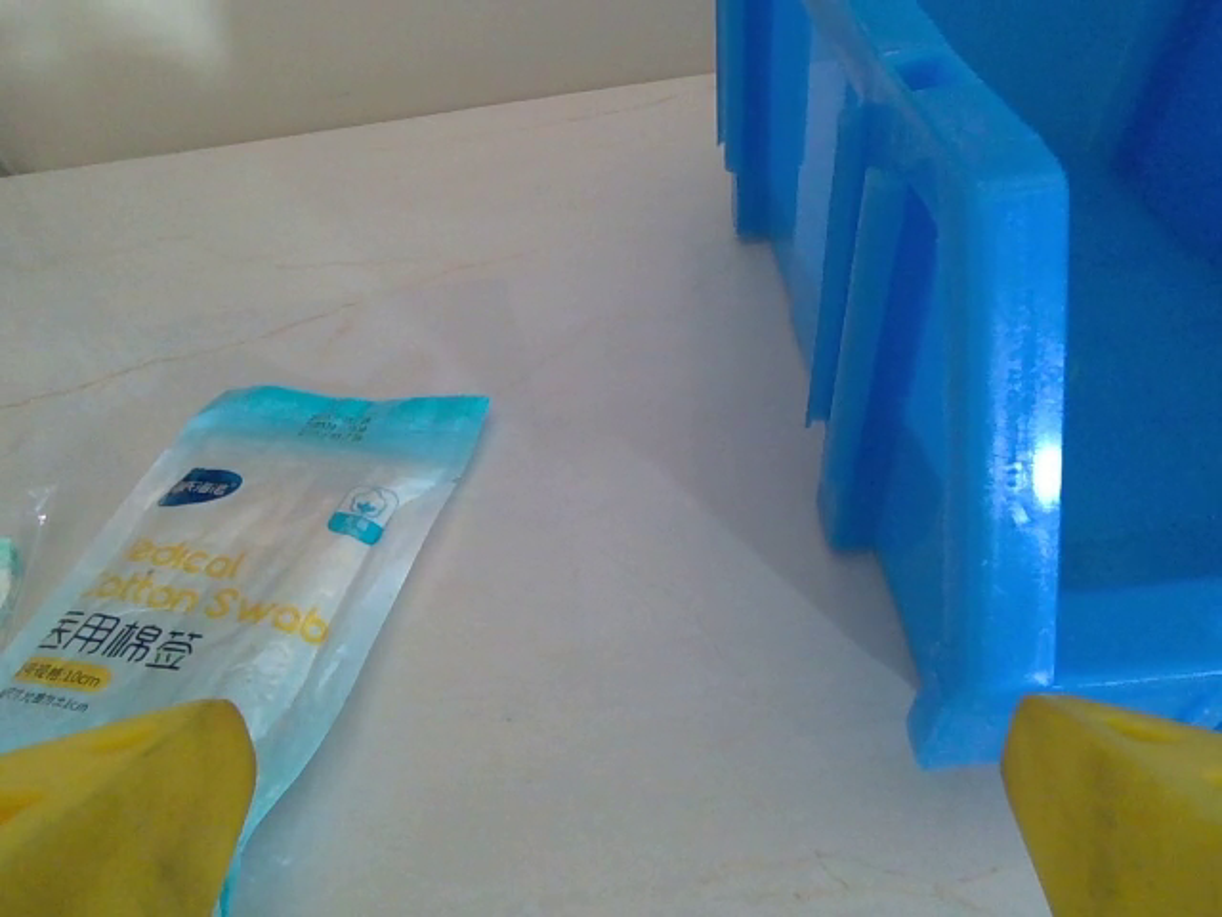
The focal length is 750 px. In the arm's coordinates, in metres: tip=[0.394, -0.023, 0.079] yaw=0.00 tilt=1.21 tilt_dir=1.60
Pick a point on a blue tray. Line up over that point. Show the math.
Blue tray: at (978, 182)
Where the gripper would land: (653, 878)
Offset right in the picture ≈ 0.047 m
Offset up in the picture ≈ 0.046 m
Picture right, in the arm's axes = (cos(yaw), sin(yaw)) = (cos(0.00), sin(0.00)) = (1.000, 0.000)
Picture up, in the arm's axes = (-sin(yaw), cos(yaw)) = (0.000, 1.000)
Move = offset right * picture right + offset up * picture up = 0.047 * (1.000, 0.000) + 0.046 * (0.000, 1.000) = (0.047, 0.046) m
New position = tip + move = (0.394, -0.023) + (0.047, 0.046) = (0.441, 0.023) m
Distance to move = sqrt(0.047^2 + 0.046^2) = 0.066 m
Lined up already (within 0.02 m)? 0.066 >= 0.02, so no
